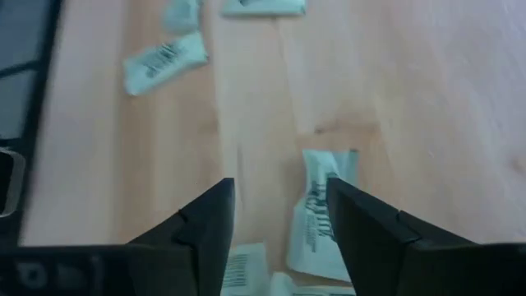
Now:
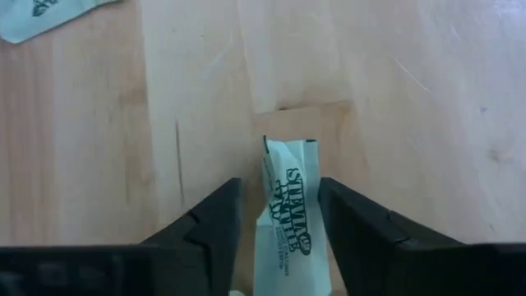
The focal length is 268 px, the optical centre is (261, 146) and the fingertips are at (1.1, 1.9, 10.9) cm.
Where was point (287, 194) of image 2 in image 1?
[324, 191]
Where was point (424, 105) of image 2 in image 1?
[441, 124]
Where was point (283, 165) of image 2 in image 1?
[321, 170]
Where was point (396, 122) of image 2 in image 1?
[417, 139]
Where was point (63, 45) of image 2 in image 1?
[165, 95]
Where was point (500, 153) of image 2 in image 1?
[519, 163]
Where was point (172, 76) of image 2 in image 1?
[237, 109]
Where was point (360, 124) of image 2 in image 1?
[385, 141]
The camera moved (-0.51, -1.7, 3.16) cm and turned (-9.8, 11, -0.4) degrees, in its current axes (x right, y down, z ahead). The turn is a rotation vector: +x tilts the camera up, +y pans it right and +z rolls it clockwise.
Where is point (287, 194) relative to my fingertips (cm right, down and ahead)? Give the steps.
Same point in image 1: (324, 191)
Lens distortion: small
Corrected for the turn = (324, 191) rotated by (9.8, -11, 0.4) degrees = (271, 144)
Parallax in y = 144 - 194 = -50 px
Pixels from centre = 144 - 146 = -2 px
Depth = (focal length * move down - pixels from centre * move ahead) / parallax = (268 * (-1.7) - (-2) * 3.16) / (-50) = (-455.6 - (-6.32)) / (-50) = -449.28 / (-50) = 9.0 cm
Right of the camera = (x - centre x) * depth / focal length = (287 - 261) * 9.0 / 268 = 0.9 cm
Down from the camera = (y - centre y) * depth / focal length = (194 - 146) * 9.0 / 268 = 1.6 cm
From the fingertips = (right, down, depth) - fingertips = (0.9, 1.6, 9.0) - (1.1, 1.9, 10.9) = (-0.2, -0.3, -1.9) cm
Would the fingertips close on that exact spot? yes
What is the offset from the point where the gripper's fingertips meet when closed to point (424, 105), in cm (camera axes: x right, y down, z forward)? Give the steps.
Same point in image 1: (441, 124)
Lens distortion: small
Corrected for the turn = (441, 124) rotated by (9.8, -11, 0.4) degrees = (378, 82)
Parallax in x = 378 - 424 = -46 px
Pixels from centre = 378 - 261 = 117 px
Depth = (focal length * move right - pixels from centre * move ahead) / parallax = (268 * (-0.51) - 117 * 3.16) / (-46) = (-136.68 - 369.72) / (-46) = -506.4 / (-46) = 11.0 cm
Right of the camera = (x - centre x) * depth / focal length = (424 - 261) * 11.0 / 268 = 6.7 cm
Down from the camera = (y - centre y) * depth / focal length = (105 - 146) * 11.0 / 268 = -1.7 cm
From the fingertips = (right, down, depth) - fingertips = (6.7, -1.7, 11.0) - (1.1, 1.9, 10.9) = (5.6, -3.6, 0.1) cm
Would the fingertips close on that exact spot? no
